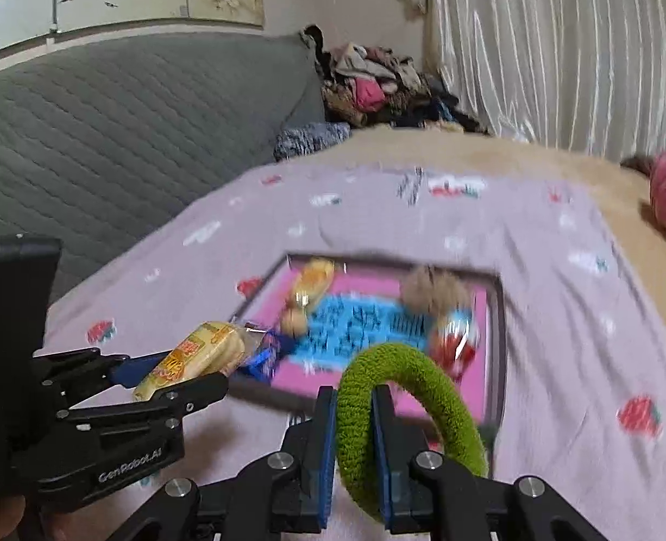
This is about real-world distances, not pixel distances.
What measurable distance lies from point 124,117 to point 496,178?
989mm

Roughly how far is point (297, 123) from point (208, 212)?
0.87 meters

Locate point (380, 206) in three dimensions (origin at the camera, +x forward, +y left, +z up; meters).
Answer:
(0.655, -0.093, 0.128)

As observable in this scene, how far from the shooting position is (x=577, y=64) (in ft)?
5.21

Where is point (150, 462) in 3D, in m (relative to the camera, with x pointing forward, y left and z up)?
(0.110, 0.081, -0.079)

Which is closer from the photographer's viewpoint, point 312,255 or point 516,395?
point 516,395

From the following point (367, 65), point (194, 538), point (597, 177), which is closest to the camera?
point (194, 538)

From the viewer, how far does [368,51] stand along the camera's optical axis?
70.00 inches

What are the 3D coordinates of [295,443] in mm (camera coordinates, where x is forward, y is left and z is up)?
(80, 11, -45)

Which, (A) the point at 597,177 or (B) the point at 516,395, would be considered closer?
(B) the point at 516,395

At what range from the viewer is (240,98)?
108.9 cm

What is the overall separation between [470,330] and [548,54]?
2539mm

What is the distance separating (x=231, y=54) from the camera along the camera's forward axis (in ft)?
3.41

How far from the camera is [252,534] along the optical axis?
4.5 centimetres

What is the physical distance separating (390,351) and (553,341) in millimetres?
295

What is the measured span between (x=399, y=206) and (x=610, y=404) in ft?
1.70

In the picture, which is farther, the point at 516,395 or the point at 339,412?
the point at 516,395

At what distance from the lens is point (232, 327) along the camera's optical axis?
21.0cm

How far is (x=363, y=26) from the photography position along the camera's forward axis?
2.13m

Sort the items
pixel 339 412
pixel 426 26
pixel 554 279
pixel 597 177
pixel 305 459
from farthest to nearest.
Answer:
pixel 426 26, pixel 597 177, pixel 554 279, pixel 339 412, pixel 305 459

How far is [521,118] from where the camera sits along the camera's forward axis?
6.391 feet

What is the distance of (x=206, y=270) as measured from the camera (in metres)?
0.54

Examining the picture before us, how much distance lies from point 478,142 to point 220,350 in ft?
4.54
